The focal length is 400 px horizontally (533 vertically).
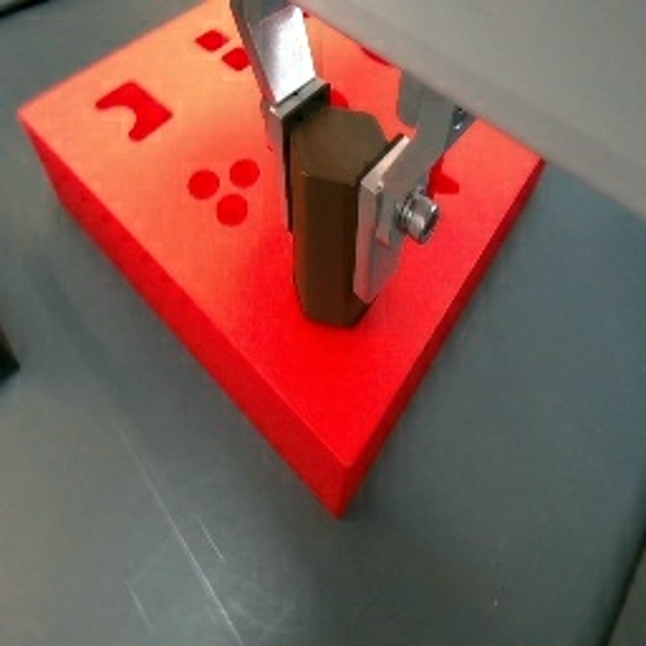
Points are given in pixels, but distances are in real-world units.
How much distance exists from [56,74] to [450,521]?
1.230 ft

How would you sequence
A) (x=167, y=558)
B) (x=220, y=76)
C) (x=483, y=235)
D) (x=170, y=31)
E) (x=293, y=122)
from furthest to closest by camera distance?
(x=170, y=31) > (x=220, y=76) > (x=483, y=235) > (x=167, y=558) > (x=293, y=122)

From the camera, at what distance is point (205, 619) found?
155 millimetres

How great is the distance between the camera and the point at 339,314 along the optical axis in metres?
0.152

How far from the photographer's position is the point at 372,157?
124mm

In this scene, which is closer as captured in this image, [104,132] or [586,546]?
[586,546]

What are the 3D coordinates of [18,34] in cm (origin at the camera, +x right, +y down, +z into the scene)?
(-25.7, -18.8, 33.9)

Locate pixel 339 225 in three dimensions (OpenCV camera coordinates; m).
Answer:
(0.008, -0.024, 0.128)

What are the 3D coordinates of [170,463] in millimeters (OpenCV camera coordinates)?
(-68, 49, 182)

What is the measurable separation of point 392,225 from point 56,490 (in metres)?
0.169

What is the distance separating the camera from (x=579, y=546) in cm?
17.4

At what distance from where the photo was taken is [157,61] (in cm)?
24.0

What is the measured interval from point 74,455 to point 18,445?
1.06 inches

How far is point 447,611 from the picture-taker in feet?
0.525

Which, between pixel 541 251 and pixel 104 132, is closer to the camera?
pixel 104 132

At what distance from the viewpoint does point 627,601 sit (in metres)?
0.157

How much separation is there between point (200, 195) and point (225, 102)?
0.194ft

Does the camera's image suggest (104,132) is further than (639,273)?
No

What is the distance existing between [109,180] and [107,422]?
0.089 metres

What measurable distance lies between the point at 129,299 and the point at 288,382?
0.123 meters

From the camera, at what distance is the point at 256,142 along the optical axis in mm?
211

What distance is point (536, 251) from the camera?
252mm

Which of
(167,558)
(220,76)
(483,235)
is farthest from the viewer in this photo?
(220,76)
